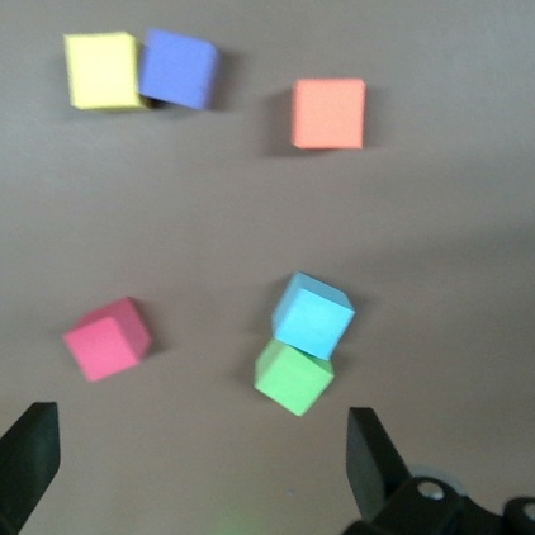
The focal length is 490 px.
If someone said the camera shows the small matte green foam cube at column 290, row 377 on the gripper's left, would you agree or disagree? disagree
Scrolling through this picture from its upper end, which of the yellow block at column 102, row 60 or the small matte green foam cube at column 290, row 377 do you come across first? the yellow block
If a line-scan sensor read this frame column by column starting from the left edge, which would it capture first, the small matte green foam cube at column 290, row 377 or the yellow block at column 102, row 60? the yellow block
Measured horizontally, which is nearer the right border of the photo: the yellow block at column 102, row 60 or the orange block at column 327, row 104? the orange block
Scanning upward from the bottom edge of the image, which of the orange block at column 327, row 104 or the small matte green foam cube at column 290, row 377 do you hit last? the orange block
